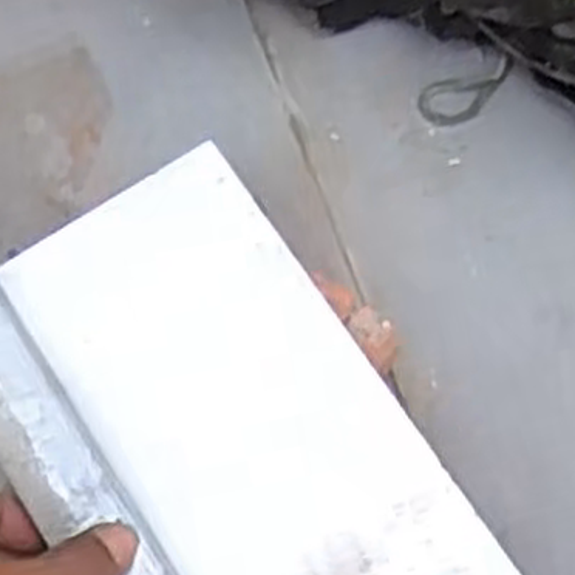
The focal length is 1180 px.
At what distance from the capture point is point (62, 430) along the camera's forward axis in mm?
463

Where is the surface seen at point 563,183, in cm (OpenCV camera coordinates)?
(13.3, -5.0, 57.8)

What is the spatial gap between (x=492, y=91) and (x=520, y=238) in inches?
3.02

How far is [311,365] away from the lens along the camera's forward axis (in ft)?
1.592

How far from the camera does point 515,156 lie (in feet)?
1.910

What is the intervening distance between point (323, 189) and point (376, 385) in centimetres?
13.2

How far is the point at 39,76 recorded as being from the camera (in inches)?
23.78

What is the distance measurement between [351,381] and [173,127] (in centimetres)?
17.8

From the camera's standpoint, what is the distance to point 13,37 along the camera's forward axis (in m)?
0.611

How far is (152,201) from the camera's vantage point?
51.4 cm

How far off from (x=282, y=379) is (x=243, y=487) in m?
0.047

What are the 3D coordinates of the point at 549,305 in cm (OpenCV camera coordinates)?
(12.3, 0.9, 55.8)

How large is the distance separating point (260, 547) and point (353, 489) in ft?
0.143

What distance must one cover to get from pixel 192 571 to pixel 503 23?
0.293m

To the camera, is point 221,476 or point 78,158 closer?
point 221,476

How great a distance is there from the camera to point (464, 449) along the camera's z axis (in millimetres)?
538

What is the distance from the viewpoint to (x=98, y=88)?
60.0cm

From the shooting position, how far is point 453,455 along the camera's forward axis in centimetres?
53.7

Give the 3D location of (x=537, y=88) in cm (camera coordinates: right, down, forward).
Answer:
(12.2, -9.6, 58.9)
